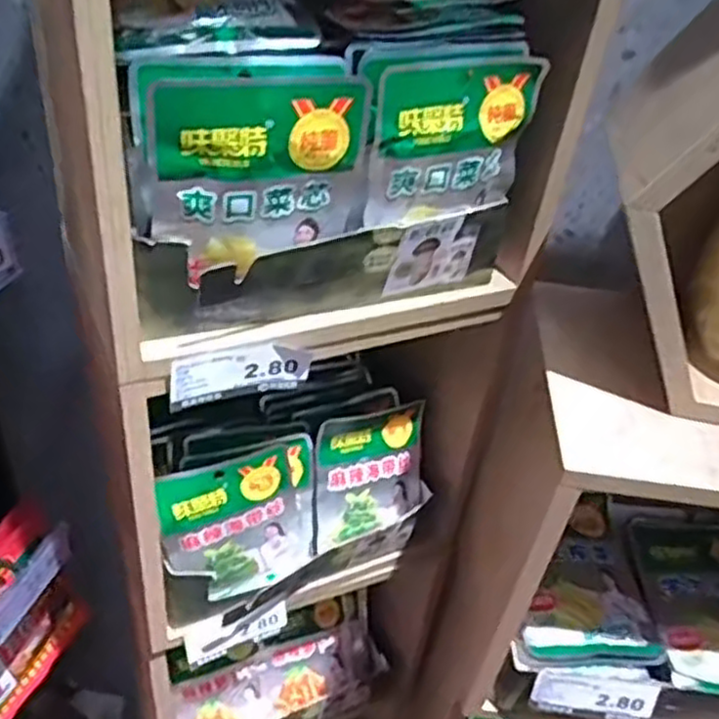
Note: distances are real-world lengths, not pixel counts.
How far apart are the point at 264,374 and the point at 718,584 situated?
434 millimetres

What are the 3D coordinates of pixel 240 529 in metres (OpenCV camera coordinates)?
(-0.093, 0.133, 0.574)

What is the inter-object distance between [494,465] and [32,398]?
70.3 cm

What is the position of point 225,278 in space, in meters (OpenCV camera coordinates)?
(-0.073, -0.044, 0.401)

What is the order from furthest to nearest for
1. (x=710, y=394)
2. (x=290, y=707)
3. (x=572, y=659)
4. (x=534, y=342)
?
(x=290, y=707), (x=572, y=659), (x=534, y=342), (x=710, y=394)

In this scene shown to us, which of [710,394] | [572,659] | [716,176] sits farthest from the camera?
[572,659]

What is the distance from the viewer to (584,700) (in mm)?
547

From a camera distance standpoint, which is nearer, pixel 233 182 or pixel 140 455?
pixel 233 182

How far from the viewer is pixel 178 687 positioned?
798 mm

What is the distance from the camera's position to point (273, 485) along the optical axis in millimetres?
565

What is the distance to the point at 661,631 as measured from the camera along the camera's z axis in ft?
1.949

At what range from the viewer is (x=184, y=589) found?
583 mm

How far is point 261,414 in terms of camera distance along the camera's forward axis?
0.649 metres

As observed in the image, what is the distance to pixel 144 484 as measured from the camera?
488mm

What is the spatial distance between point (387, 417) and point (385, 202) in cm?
25.9

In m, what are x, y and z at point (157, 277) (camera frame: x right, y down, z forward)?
(-0.114, -0.046, 0.413)

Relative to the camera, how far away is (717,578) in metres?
0.625

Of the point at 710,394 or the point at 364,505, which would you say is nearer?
the point at 710,394

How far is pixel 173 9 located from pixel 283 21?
0.055 m

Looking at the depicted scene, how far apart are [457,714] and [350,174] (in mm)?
461

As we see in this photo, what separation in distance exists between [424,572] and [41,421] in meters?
0.608

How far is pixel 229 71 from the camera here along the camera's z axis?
0.359 metres

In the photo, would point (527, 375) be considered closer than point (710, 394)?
No
